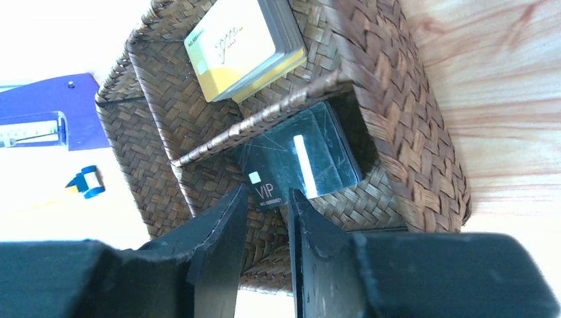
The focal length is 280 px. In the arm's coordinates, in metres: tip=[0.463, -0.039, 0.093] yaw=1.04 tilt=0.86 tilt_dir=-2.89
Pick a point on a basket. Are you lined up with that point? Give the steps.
Basket: pixel (174, 132)
Where the gripper would land if it went straight down: (315, 167)
Error right in the image ≈ -0.097 m
Error up in the image ≈ 0.017 m
Image right, in the arm's axes = (cos(yaw), sin(yaw)) = (cos(1.04), sin(1.04)) = (0.506, 0.862)
Image up, in the arm's axes = (-sin(yaw), cos(yaw)) = (-0.862, 0.506)
Move = error right × image right + error up × image up = -0.097 × (0.506, 0.862) + 0.017 × (-0.862, 0.506) = (-0.064, -0.075) m
Goal = tip + move = (0.463, -0.039) + (-0.064, -0.075) = (0.399, -0.114) m
Distance to move = √((-0.064)² + (-0.075)²) = 0.099 m
Lined up (within 0.02 m)? 0.099 ≥ 0.02, so no
